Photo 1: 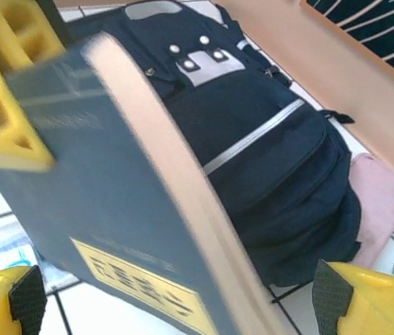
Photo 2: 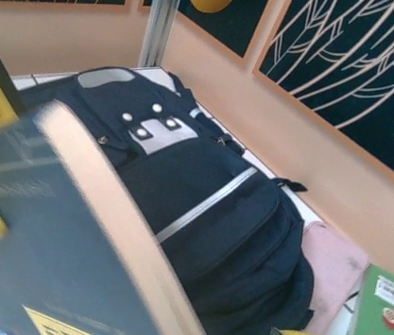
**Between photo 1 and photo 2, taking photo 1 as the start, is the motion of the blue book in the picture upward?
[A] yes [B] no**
[B]

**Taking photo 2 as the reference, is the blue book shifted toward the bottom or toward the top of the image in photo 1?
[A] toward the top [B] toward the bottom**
[A]

